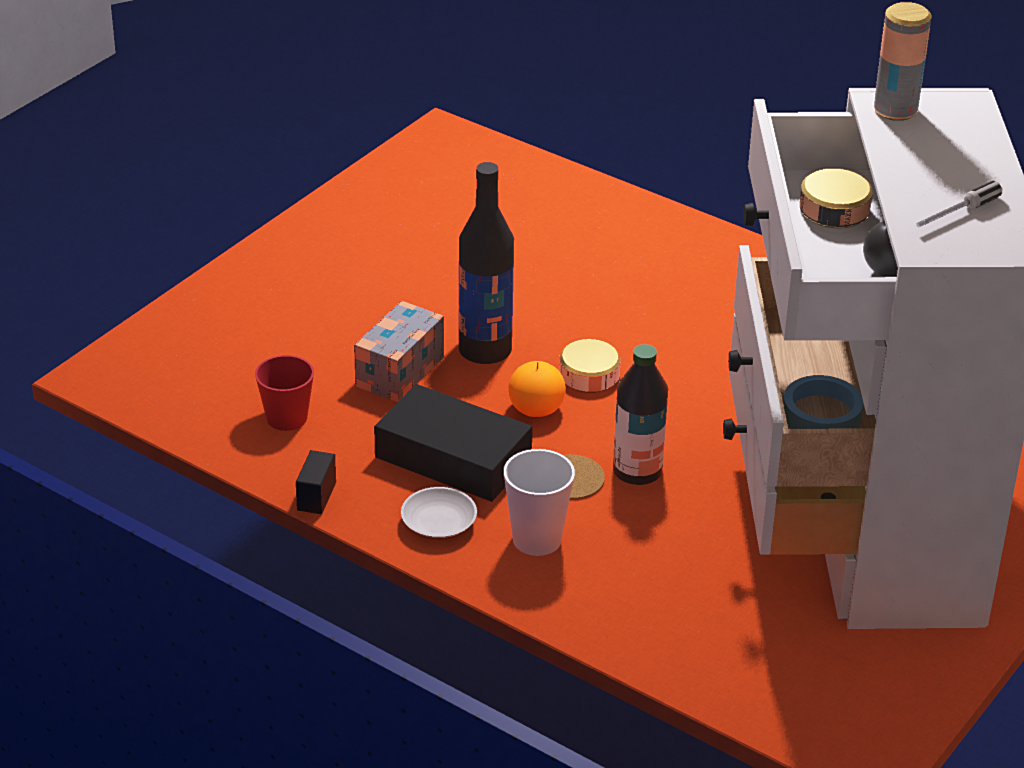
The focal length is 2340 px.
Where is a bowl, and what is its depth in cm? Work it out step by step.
Pixel: (438, 512)
Edge pixels: (401, 512), (476, 512)
Span in the image = 476 - 401 = 75 px
True span ~ 9.7 cm
Depth = focal length * true span / span in the image = 2340 * 9.7 / 75 = 302.6 cm
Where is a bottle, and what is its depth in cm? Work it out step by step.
Pixel: (486, 275)
Edge pixels: (459, 262), (513, 262)
Span in the image = 513 - 459 = 54 px
True span ~ 7.4 cm
Depth = focal length * true span / span in the image = 2340 * 7.4 / 54 = 320.7 cm
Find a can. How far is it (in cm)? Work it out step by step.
Pixel: (835, 198)
Edge pixels: (800, 194), (870, 202)
Span in the image = sqrt((870 - 800)**2 + (202 - 194)**2) = 70 px
True span ~ 8.4 cm
Depth = focal length * true span / span in the image = 2340 * 8.4 / 70 = 280.8 cm
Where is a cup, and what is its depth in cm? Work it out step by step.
Pixel: (285, 390)
Edge pixels: (284, 355), (284, 430)
Span in the image = 430 - 355 = 75 px
True span ~ 10.2 cm
Depth = focal length * true span / span in the image = 2340 * 10.2 / 75 = 318.2 cm
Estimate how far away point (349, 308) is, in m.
3.388
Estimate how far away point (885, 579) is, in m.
2.826
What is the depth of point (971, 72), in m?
5.776
